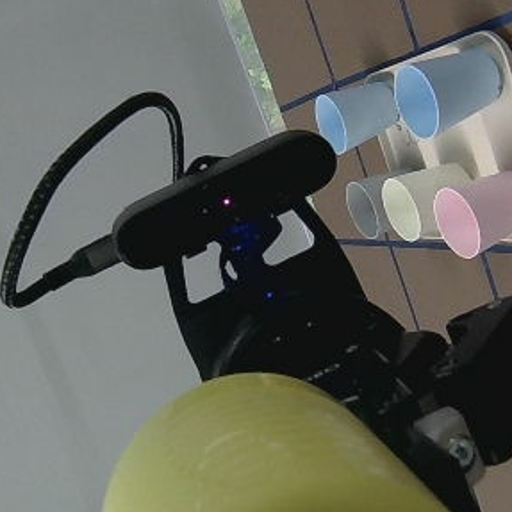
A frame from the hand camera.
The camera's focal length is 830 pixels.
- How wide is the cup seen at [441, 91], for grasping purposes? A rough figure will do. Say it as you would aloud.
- Seven centimetres
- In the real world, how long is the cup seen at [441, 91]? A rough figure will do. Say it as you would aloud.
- Ten centimetres
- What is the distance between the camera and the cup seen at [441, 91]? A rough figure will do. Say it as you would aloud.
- Seventy-nine centimetres
